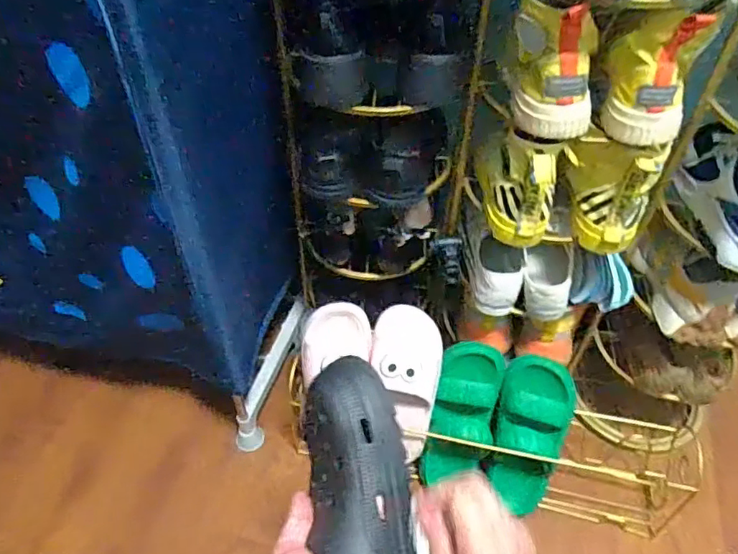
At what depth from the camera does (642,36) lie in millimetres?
546

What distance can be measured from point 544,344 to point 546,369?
0.039m

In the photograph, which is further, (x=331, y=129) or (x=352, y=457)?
(x=331, y=129)

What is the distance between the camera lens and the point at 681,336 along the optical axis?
754mm

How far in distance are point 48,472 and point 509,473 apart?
79.1cm

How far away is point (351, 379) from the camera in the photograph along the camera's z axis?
44.5cm

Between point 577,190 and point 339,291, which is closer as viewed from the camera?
point 577,190

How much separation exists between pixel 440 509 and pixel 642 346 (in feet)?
2.098

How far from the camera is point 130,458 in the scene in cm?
100.4

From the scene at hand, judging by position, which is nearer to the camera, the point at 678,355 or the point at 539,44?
the point at 539,44

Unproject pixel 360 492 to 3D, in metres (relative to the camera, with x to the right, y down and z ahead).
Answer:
(-0.006, 0.163, 0.417)

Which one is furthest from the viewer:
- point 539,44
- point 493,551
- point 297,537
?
point 539,44

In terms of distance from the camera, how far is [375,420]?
0.434 metres

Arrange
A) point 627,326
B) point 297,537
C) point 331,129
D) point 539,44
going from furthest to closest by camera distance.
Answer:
1. point 627,326
2. point 331,129
3. point 539,44
4. point 297,537

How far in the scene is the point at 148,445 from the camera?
40.25 inches

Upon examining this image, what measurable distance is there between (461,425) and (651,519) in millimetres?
362

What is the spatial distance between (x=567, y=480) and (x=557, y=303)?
0.394 metres

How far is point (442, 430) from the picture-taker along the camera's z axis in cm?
87.4

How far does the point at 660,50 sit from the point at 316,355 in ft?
1.934

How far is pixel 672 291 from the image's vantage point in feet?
2.541

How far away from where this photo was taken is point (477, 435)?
849 millimetres

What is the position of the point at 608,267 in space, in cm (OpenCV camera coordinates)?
(34.5, -1.4, 79.5)

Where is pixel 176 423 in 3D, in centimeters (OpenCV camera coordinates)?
(-36.7, 27.9, 105.5)
